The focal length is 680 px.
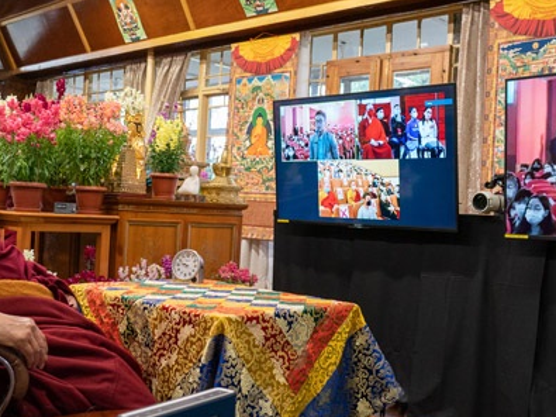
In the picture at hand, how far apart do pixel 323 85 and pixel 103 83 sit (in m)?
3.29

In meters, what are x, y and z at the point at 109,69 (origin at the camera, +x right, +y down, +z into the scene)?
(-1.87, -1.53, 7.55)

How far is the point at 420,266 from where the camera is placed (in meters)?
3.57

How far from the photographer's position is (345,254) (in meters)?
3.97

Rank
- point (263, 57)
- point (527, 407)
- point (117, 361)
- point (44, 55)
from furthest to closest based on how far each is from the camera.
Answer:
1. point (44, 55)
2. point (263, 57)
3. point (527, 407)
4. point (117, 361)

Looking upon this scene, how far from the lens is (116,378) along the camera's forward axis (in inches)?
57.0

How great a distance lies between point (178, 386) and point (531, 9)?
341 cm

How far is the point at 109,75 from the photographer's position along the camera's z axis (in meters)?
7.62

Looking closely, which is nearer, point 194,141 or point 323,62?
point 323,62

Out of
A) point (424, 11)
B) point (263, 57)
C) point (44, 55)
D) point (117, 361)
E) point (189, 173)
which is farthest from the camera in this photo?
point (44, 55)

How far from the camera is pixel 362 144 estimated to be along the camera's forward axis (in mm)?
3634

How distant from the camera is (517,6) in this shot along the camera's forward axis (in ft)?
13.6

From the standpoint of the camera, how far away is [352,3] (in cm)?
490

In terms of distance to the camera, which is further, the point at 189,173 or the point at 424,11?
the point at 424,11

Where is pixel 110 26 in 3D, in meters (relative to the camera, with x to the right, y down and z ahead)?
(-1.70, -1.85, 6.95)

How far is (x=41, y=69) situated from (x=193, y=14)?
9.51 feet

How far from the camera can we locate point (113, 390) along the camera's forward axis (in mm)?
1421

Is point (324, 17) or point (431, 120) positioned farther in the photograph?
point (324, 17)

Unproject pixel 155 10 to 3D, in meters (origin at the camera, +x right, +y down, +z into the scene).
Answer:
(-1.14, -1.84, 6.38)

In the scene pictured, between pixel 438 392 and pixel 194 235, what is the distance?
1.47 meters

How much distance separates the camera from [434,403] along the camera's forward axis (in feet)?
11.1

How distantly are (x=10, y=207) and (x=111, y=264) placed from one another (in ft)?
1.74

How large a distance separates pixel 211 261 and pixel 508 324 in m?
1.54
